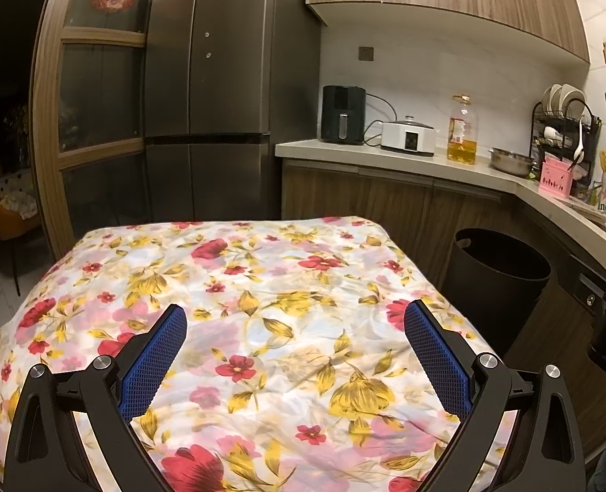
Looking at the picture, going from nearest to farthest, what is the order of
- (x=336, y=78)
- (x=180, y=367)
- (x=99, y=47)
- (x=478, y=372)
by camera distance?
1. (x=478, y=372)
2. (x=180, y=367)
3. (x=99, y=47)
4. (x=336, y=78)

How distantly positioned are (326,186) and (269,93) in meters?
0.429

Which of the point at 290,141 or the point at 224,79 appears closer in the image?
the point at 224,79

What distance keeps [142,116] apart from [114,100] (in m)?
0.188

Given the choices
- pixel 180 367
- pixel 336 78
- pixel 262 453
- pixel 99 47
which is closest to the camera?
pixel 262 453

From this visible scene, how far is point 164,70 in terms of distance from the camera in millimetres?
920

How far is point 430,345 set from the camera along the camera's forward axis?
87 millimetres

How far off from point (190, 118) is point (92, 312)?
958 millimetres

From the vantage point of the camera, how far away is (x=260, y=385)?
0.252m

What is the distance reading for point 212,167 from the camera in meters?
1.036

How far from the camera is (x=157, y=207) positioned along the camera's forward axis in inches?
49.47

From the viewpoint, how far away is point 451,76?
1090mm

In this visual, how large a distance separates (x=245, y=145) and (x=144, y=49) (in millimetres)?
921

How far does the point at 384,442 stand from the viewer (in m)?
0.207

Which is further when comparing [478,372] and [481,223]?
[481,223]

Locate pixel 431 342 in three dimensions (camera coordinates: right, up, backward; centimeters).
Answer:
(4.7, -3.6, -8.7)

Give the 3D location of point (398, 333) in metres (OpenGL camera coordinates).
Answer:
(0.128, -0.119, -0.334)

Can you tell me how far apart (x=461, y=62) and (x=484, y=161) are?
0.574m

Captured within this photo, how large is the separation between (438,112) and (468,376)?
1539 millimetres

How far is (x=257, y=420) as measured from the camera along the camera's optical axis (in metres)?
0.215

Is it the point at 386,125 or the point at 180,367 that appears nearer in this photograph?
the point at 180,367

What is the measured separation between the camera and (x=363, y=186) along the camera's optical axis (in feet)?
3.263

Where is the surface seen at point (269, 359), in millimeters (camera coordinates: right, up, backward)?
(-37, -130, -287)
